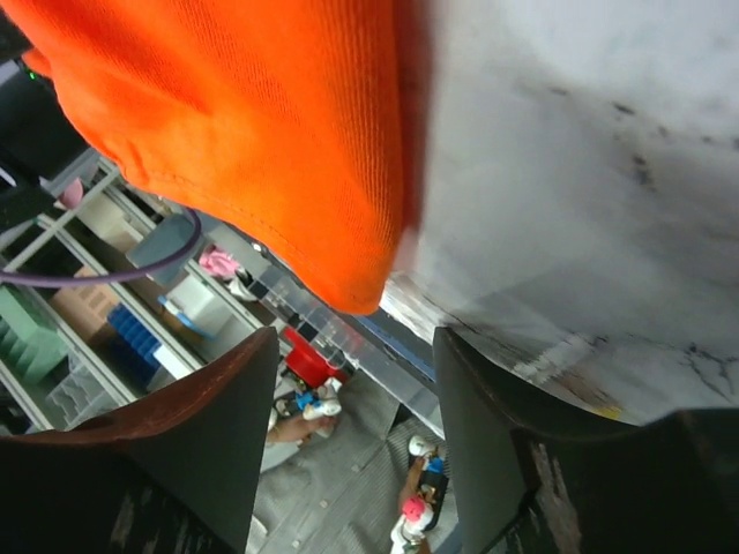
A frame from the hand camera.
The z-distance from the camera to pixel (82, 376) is 2.213 meters.
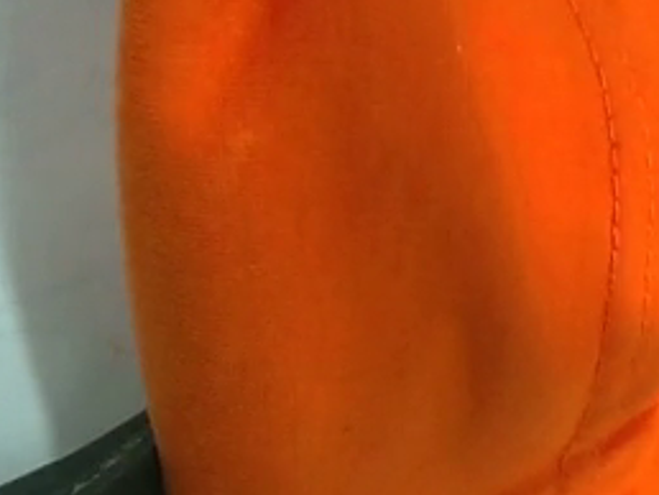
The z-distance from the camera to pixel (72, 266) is 0.157 meters.
